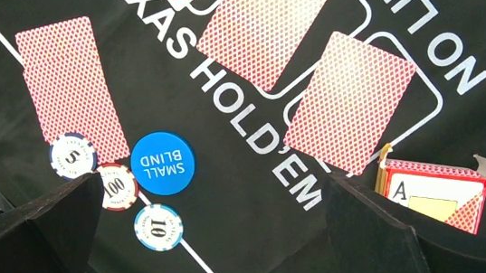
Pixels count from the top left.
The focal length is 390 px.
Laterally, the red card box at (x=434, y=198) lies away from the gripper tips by fifteen centimetres to the right.
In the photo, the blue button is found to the left of the gripper.
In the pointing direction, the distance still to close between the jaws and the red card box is five centimetres.
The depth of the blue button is thirty centimetres.
